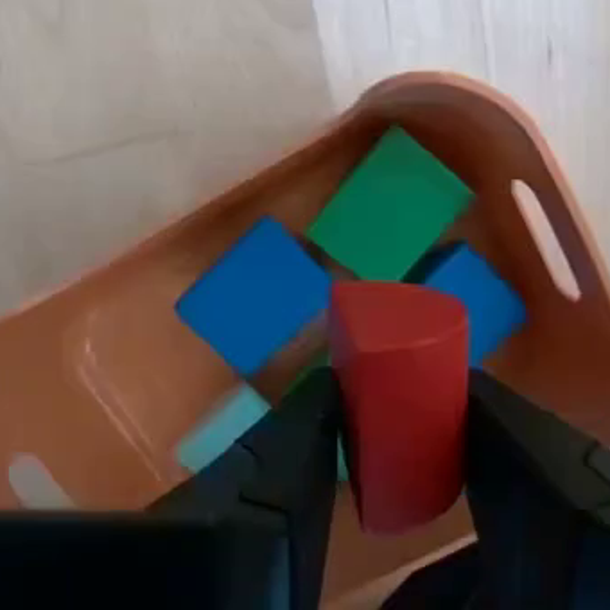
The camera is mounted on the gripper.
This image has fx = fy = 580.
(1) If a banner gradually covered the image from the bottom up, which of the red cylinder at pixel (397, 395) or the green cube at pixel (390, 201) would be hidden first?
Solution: the red cylinder
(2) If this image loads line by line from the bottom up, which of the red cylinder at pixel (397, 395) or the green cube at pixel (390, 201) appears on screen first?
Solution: the red cylinder
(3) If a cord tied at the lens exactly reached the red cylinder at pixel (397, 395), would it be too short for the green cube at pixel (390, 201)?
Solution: yes
